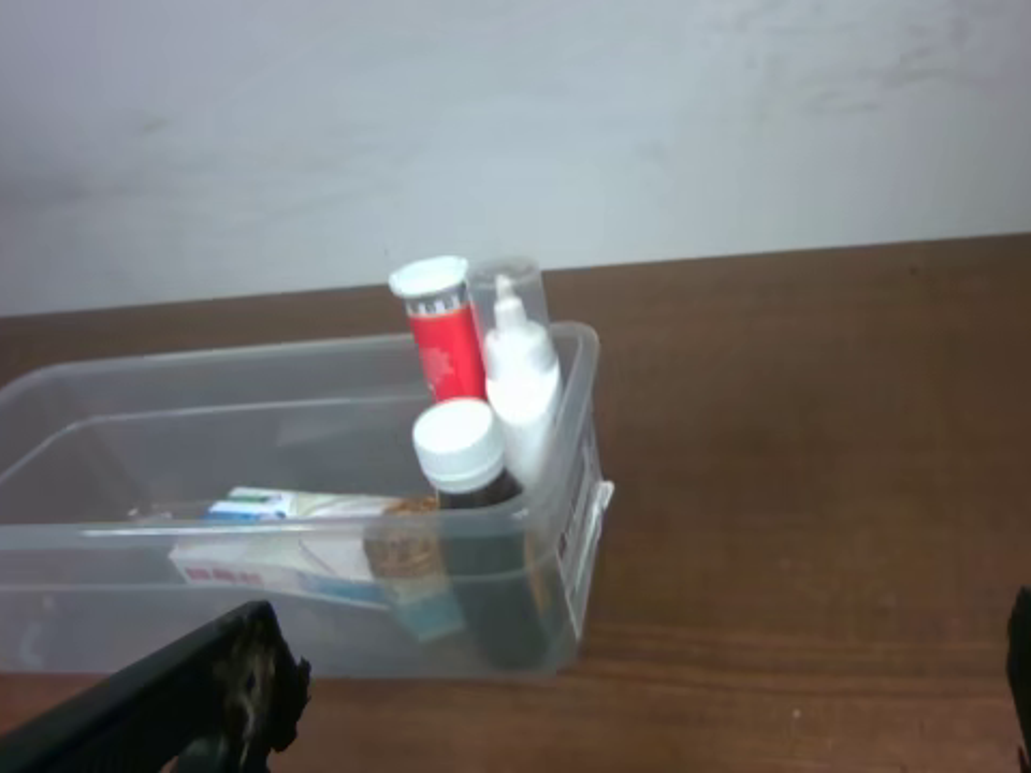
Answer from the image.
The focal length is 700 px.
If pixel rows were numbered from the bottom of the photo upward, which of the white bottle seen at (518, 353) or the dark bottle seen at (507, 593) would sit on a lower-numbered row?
the dark bottle

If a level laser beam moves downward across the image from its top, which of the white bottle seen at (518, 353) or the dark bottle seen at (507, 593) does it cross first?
the white bottle

